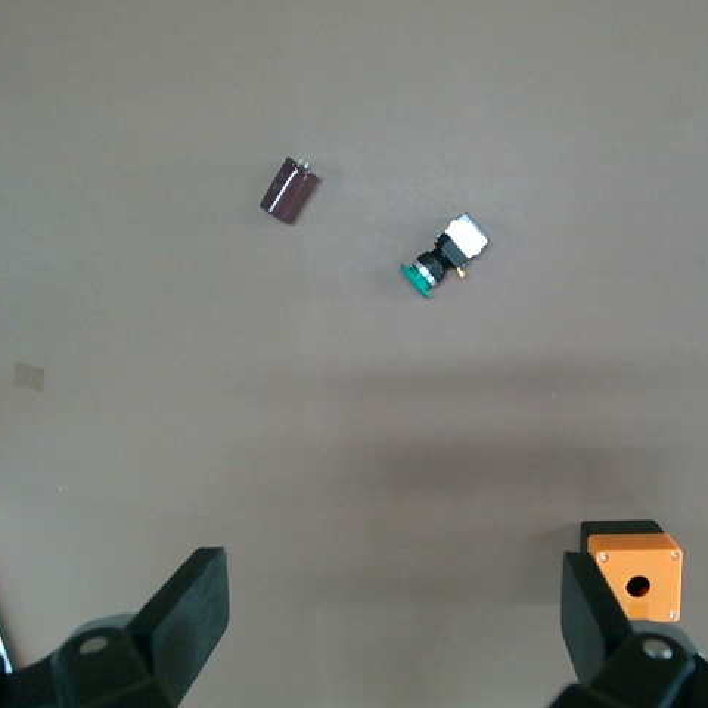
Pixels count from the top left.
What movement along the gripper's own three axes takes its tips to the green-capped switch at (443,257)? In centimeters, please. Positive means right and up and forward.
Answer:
+1.9, +10.7, +36.0
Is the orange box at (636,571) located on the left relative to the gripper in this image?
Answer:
no
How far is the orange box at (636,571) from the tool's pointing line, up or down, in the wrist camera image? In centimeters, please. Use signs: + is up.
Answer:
-17.4
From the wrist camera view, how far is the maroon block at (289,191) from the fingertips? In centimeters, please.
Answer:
41.4
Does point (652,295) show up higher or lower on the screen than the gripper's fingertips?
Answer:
higher
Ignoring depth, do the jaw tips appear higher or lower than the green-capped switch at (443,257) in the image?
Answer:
lower
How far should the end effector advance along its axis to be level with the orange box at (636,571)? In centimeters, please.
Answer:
32.8
